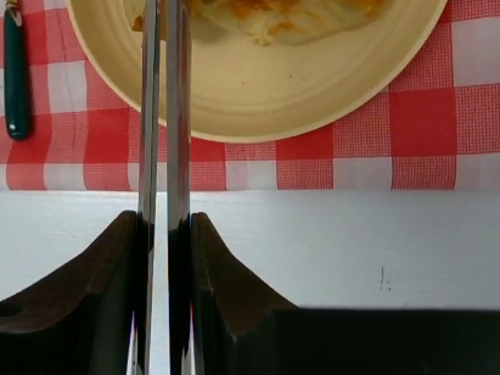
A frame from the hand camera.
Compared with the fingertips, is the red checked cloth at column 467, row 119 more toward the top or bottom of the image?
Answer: top
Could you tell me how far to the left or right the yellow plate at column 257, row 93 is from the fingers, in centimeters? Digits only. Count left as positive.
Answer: -4.5
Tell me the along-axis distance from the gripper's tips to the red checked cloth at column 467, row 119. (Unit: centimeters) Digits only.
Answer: 8.3
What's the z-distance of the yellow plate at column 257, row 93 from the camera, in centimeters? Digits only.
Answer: 25.7
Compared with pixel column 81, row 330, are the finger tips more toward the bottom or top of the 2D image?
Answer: top
